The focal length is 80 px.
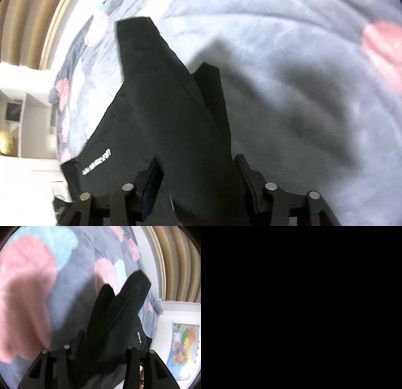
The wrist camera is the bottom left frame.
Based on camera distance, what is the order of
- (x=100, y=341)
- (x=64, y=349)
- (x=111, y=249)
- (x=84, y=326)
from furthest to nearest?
(x=111, y=249)
(x=84, y=326)
(x=100, y=341)
(x=64, y=349)

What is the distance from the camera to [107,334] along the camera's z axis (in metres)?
0.099

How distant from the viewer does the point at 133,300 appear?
12.0 cm

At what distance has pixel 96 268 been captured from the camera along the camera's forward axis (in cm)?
20.2

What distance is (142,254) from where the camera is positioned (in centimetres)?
56.1

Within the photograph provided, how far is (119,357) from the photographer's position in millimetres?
83

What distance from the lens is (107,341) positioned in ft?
0.310

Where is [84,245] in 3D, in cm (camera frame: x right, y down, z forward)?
(-4.0, -18.2, 15.7)

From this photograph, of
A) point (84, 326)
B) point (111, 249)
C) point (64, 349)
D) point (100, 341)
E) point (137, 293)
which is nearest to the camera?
point (64, 349)

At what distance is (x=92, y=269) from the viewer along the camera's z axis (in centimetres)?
19.1

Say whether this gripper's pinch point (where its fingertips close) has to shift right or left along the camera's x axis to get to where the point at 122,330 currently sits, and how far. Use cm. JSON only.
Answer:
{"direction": "right", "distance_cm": 3.3}

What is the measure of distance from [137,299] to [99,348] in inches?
3.99

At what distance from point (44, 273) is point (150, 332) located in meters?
0.967

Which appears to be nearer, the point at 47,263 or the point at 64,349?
the point at 64,349

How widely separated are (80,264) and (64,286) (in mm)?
72

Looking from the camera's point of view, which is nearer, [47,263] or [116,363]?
[116,363]

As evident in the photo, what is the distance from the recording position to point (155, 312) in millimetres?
842

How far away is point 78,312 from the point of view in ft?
0.538

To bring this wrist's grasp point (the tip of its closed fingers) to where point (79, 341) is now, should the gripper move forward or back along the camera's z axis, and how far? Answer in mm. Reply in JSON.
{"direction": "back", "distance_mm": 36}

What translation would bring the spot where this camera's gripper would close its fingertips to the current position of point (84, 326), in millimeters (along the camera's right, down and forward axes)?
(-34, 1, 43)

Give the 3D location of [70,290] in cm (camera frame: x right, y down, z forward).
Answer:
(-5.8, -4.1, 14.7)

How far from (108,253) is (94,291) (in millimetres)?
181

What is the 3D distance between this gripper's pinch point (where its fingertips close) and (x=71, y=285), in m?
0.106

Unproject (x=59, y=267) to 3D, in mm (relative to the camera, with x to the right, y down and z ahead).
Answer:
(-78, -86, 123)

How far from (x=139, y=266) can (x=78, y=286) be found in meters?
0.697

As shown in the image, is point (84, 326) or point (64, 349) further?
point (84, 326)

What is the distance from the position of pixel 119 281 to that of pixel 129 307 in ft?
0.766
